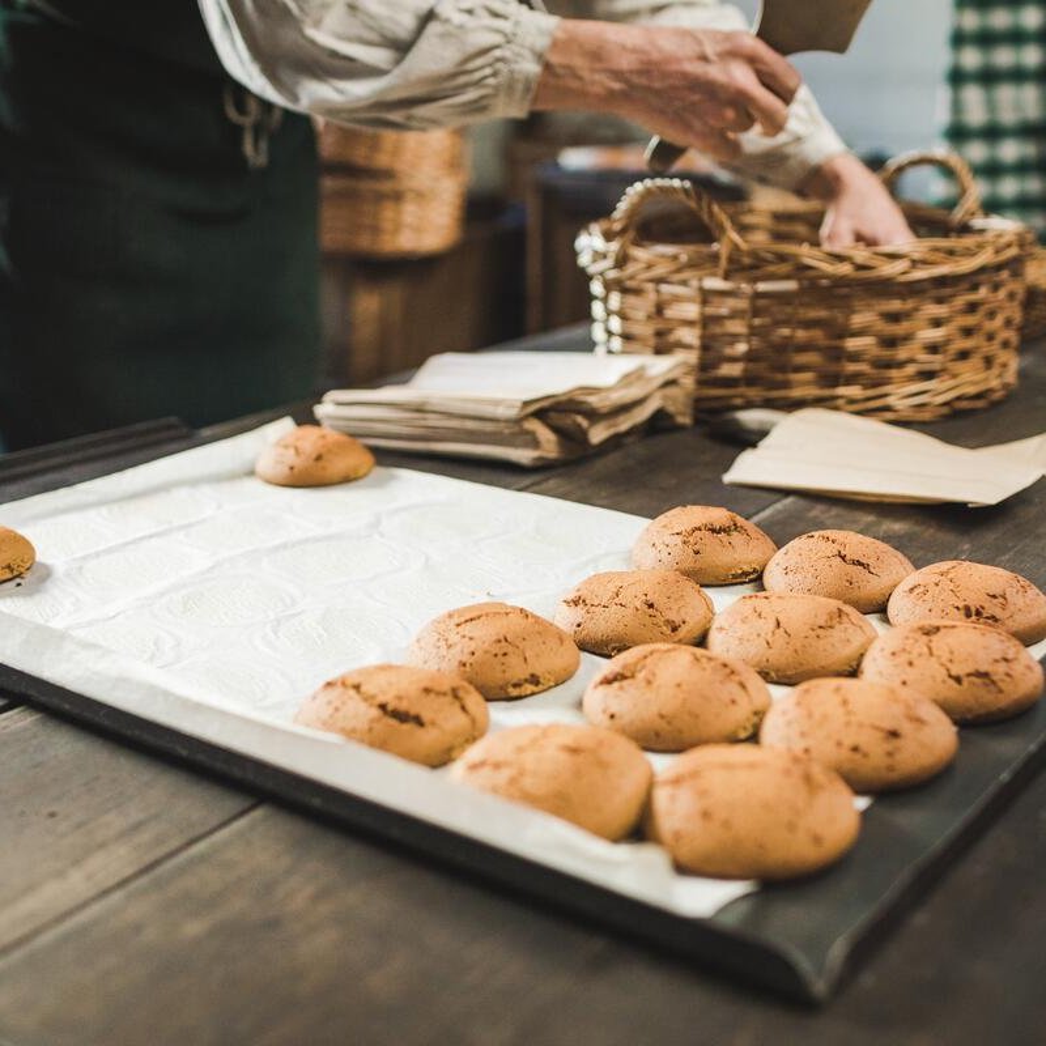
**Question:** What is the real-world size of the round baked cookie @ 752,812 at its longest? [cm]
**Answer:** 10 cm

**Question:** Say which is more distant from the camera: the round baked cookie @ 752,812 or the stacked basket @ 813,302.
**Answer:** The stacked basket

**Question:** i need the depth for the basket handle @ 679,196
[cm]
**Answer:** 151 cm

